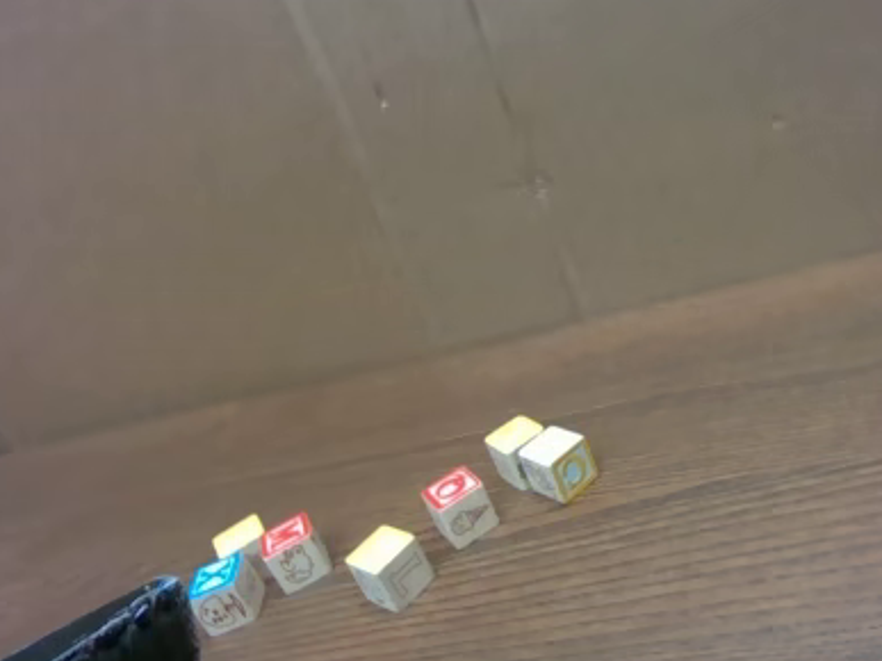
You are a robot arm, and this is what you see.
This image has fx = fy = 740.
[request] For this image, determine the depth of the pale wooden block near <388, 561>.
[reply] 39.0 cm
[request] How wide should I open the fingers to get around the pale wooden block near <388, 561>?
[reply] 3.8 cm
